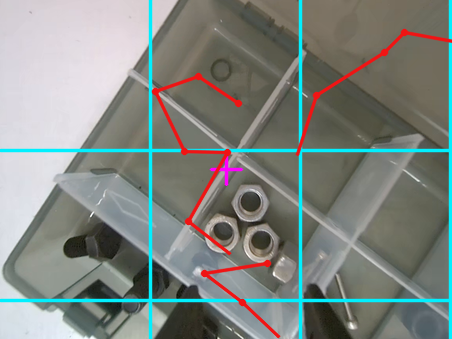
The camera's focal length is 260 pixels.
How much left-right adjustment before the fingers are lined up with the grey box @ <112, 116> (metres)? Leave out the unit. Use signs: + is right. -0.079
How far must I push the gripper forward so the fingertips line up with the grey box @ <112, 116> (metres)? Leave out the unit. 0.082
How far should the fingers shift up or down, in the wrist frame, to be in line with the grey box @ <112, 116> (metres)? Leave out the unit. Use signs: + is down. -0.036
